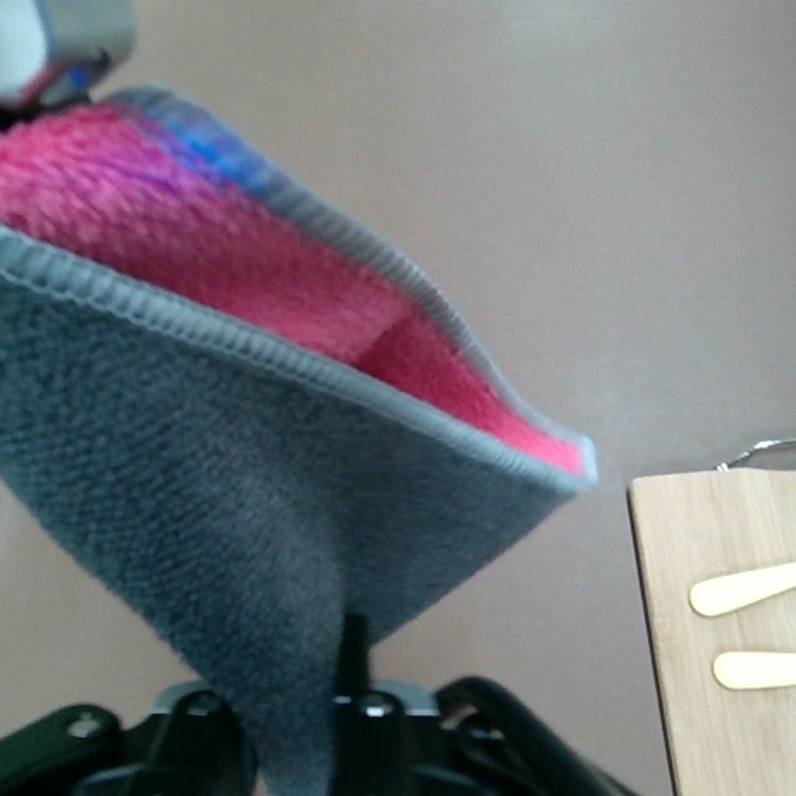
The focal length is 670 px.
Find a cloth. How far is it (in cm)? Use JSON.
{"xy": [229, 396], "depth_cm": 10.8}
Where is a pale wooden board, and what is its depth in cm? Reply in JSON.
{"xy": [760, 757], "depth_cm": 42.1}
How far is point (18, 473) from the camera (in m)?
0.099
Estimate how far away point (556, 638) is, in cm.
48.2
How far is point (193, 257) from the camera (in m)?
0.098
